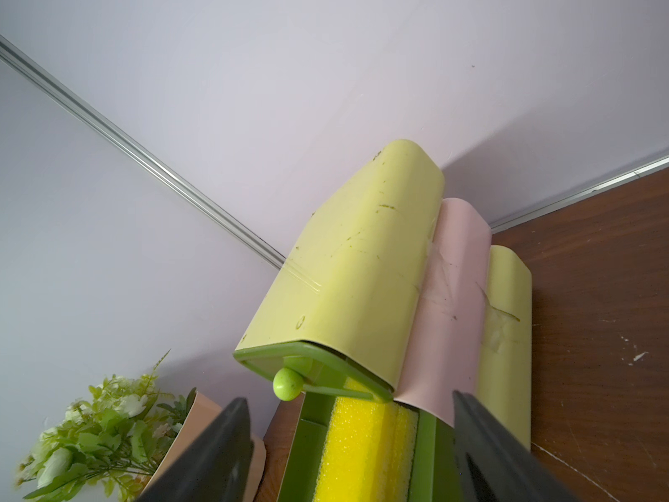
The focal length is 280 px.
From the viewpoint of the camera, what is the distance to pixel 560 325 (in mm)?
287

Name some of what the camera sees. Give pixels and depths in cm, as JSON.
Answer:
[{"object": "cabinet", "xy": [353, 269], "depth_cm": 19.2}]

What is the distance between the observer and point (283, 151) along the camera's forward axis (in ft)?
1.712

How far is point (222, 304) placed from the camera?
0.735 meters

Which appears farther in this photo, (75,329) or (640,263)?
(75,329)

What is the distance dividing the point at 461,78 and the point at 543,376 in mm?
312

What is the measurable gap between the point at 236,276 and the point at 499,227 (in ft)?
2.068

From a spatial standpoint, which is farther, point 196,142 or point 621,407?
point 196,142

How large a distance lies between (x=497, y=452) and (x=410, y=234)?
0.160m

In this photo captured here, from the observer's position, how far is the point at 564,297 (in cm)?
30.1

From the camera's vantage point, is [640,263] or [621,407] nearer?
[621,407]

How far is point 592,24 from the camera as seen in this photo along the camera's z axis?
253 mm

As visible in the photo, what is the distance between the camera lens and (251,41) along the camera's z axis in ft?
1.304

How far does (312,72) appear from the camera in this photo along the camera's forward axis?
0.388 metres

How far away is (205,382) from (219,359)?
54mm

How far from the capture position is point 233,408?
0.271 ft

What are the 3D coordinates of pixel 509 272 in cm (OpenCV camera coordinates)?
(17.3, 2.0, 27.3)

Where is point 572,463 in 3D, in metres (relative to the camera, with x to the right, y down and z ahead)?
(0.188, 0.157, 0.215)
